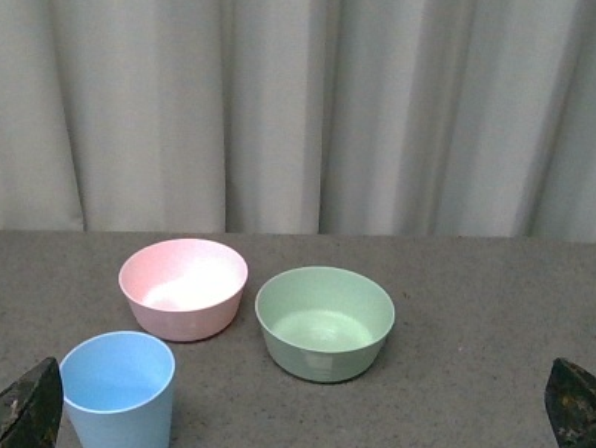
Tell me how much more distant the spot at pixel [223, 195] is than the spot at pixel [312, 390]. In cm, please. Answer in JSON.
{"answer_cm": 22.3}

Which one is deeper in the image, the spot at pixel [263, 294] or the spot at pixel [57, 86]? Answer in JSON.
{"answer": "spot at pixel [57, 86]"}

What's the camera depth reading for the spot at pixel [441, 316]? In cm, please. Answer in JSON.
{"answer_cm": 59.2}

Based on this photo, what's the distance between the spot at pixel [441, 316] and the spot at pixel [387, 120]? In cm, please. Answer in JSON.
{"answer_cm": 22.8}

